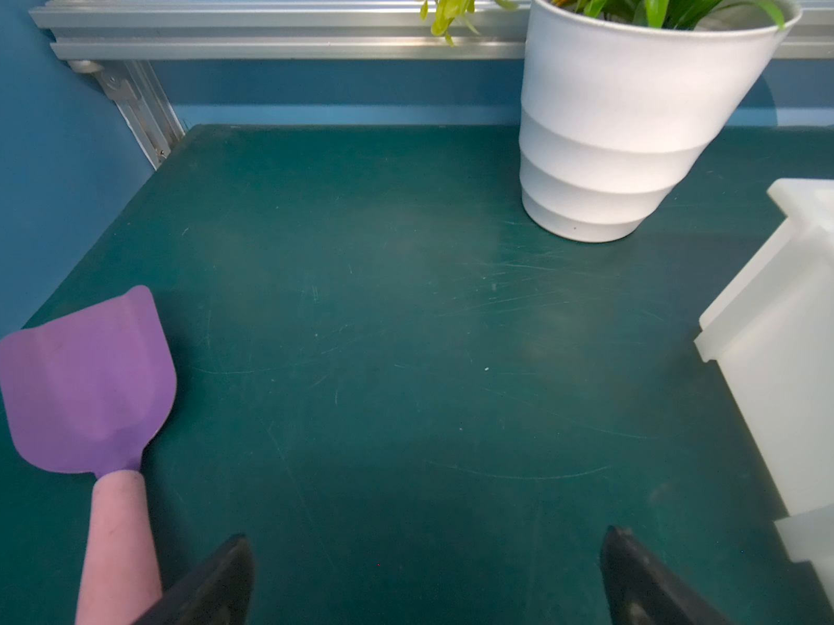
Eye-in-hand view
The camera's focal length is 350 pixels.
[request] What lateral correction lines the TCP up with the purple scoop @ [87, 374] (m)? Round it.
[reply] Approximately 0.17m left.
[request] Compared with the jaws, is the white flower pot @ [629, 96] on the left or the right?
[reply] I'd say right.
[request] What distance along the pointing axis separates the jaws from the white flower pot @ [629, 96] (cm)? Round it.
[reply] Approximately 14cm.
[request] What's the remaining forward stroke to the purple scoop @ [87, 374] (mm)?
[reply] The purple scoop @ [87, 374] is 91mm ahead.
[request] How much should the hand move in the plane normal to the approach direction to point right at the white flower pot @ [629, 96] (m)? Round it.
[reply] You'd move 0.10m right and 0.11m up.
